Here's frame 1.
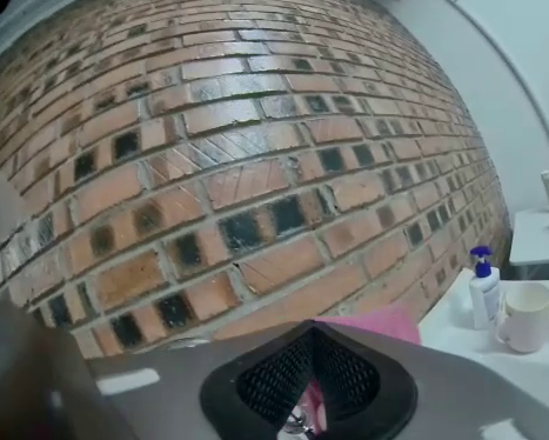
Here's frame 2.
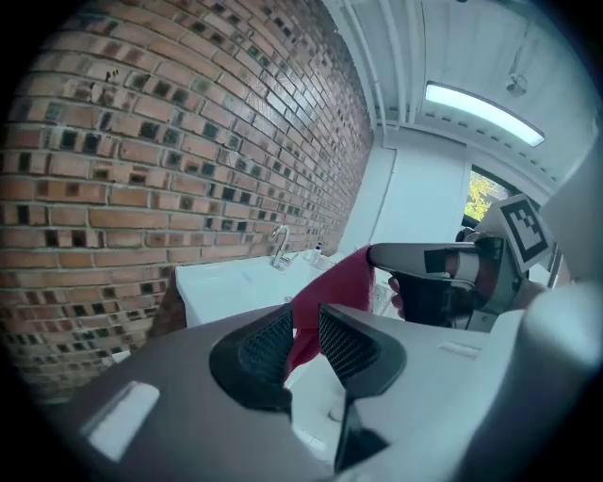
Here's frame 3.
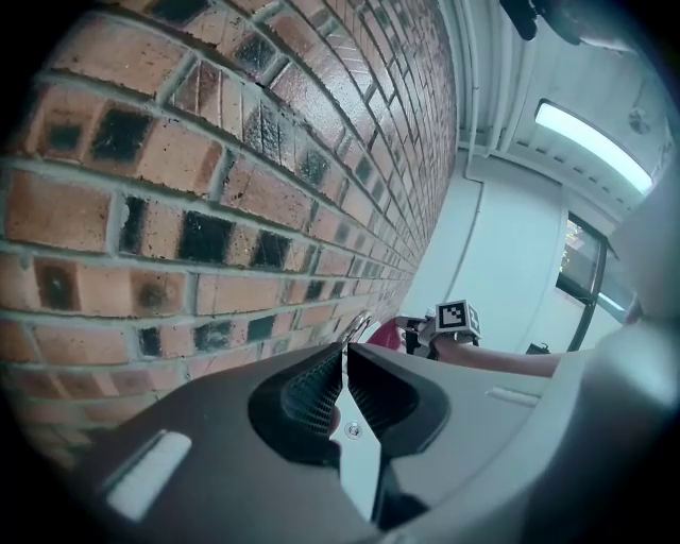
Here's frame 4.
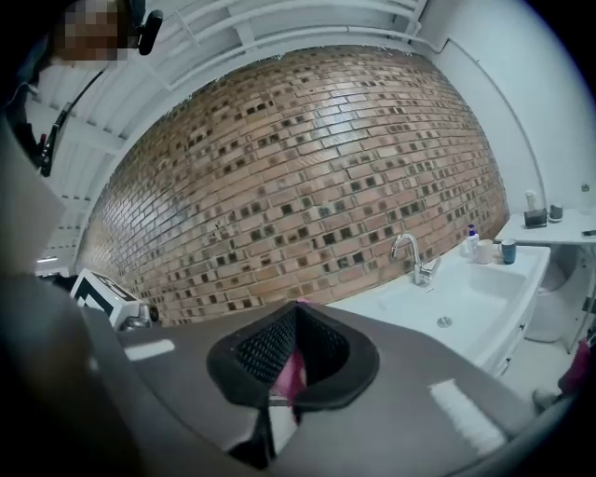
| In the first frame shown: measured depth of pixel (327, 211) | 258 mm |
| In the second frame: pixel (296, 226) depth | 933 mm |
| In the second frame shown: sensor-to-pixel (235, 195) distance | 501 mm |
